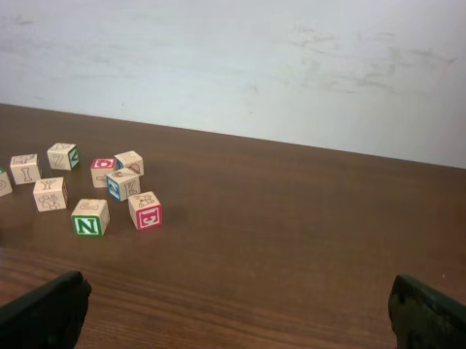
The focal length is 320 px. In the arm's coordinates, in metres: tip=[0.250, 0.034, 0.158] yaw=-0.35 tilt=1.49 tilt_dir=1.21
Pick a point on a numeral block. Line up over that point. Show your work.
Numeral block: at (144, 203)
Where the gripper would land: below the image
Gap right in the image: about -0.098 m
Gap up in the image: about 0.234 m
Image right, in the arm's axes = (cos(yaw), sin(yaw)) = (cos(-0.35), sin(-0.35)) = (0.939, -0.343)
Image up, in the arm's axes = (-sin(yaw), cos(yaw)) = (0.343, 0.939)
Move = gap right * image right + gap up * image up = -0.098 * (0.939, -0.343) + 0.234 * (0.343, 0.939) = (-0.012, 0.253) m
Target = tip + move = (0.250, 0.034) + (-0.012, 0.253) = (0.238, 0.287) m
Length of the move = sqrt((-0.012)^2 + 0.253^2) = 0.253 m
Lined up already (within 0.02 m)? 0.253 >= 0.02, so no
